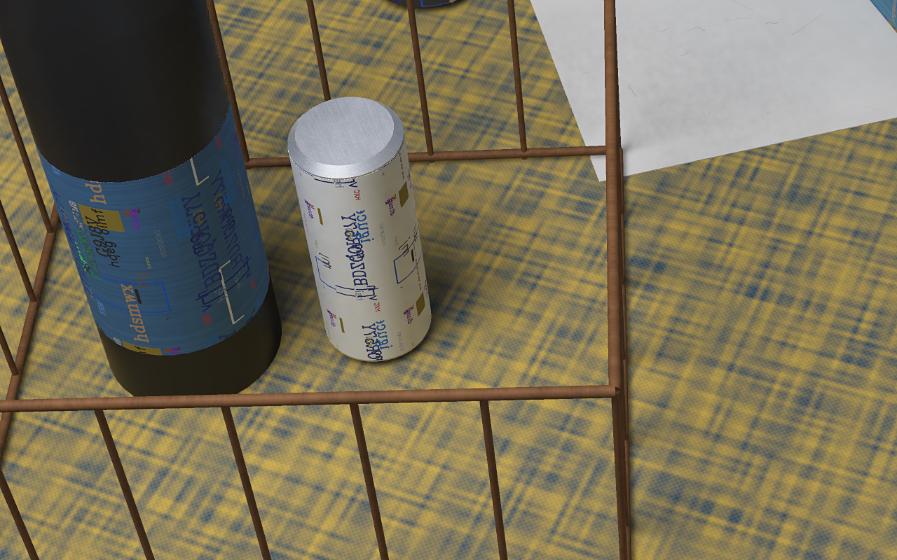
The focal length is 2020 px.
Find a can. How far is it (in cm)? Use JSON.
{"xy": [361, 227], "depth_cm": 91.6}
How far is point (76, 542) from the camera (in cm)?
93.3
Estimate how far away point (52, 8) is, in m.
0.81
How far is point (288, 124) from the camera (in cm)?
111.4
